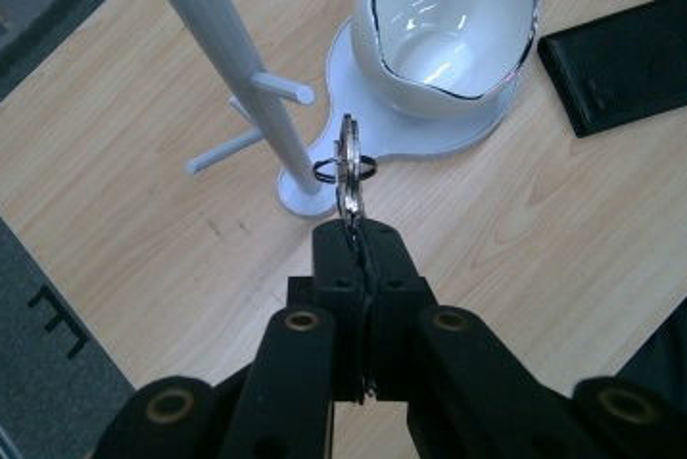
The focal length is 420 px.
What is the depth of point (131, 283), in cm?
38.4
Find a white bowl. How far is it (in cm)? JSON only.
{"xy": [440, 50], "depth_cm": 36.5}
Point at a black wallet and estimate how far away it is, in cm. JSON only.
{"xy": [630, 62], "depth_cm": 33.9}
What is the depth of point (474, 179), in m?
0.356
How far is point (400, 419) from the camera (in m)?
0.327
